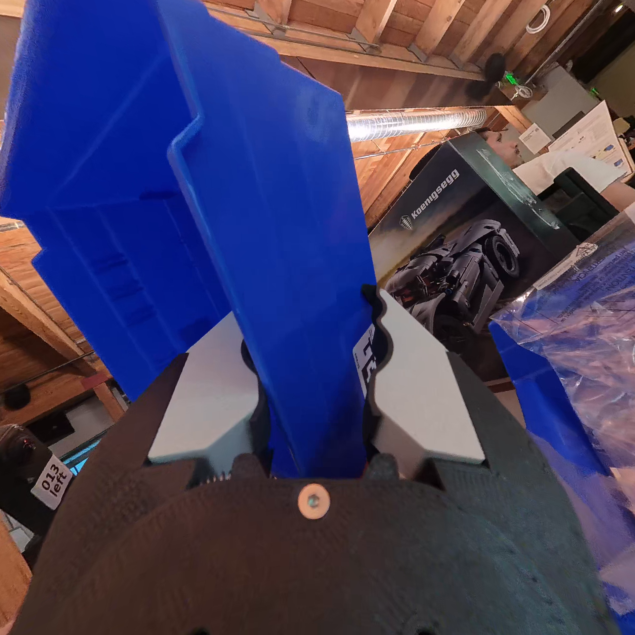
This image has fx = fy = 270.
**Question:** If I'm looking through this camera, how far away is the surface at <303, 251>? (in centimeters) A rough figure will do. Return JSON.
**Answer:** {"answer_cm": 10}

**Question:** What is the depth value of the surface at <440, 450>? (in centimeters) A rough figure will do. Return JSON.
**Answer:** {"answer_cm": 6}

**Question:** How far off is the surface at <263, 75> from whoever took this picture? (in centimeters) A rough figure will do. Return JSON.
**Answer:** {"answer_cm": 8}

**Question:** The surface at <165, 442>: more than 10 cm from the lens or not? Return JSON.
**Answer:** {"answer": false}

